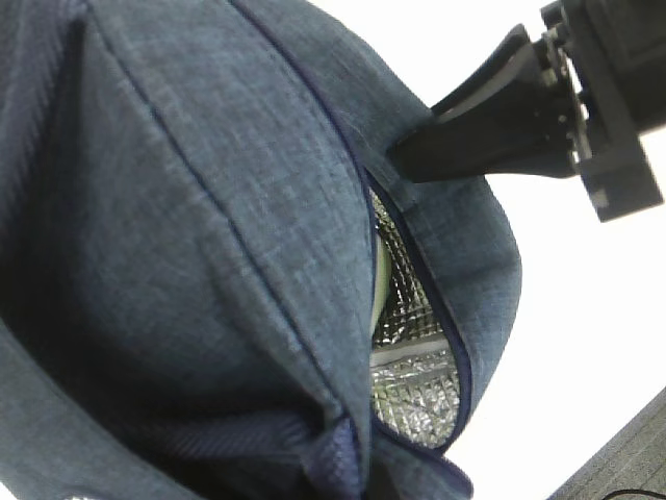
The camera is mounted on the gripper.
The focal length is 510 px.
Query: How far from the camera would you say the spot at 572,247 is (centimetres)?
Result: 42.3 centimetres
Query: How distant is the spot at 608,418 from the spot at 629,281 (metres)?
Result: 0.114 metres
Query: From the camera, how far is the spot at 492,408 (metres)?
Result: 0.370 metres
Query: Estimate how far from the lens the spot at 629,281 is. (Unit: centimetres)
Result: 43.4 centimetres
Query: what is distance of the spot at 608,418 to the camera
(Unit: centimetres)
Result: 39.5 centimetres
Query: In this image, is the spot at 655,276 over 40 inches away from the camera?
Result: no
